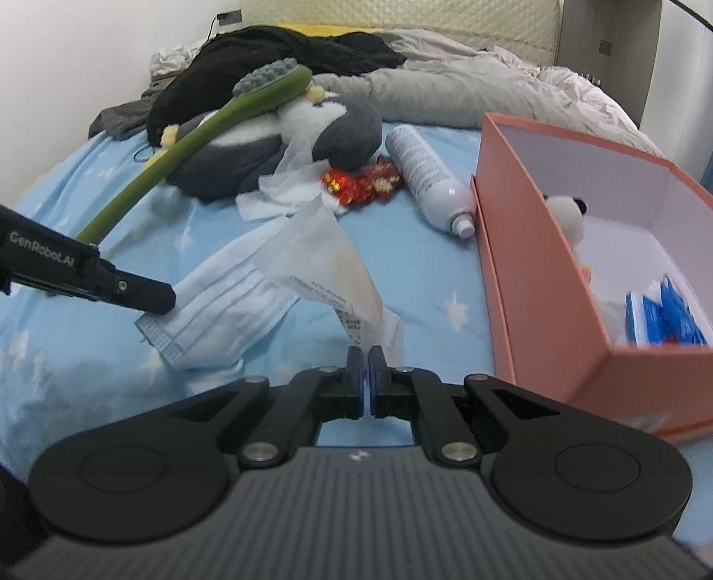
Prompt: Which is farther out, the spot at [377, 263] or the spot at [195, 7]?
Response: I think the spot at [195, 7].

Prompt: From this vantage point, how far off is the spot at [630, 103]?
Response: Its depth is about 119.1 centimeters.

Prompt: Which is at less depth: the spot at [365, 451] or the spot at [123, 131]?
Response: The spot at [365, 451] is nearer the lens.

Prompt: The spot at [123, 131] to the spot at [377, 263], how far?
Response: I'd say 81.9 centimeters.

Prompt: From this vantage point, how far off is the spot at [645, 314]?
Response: The depth is 23.2 centimeters.

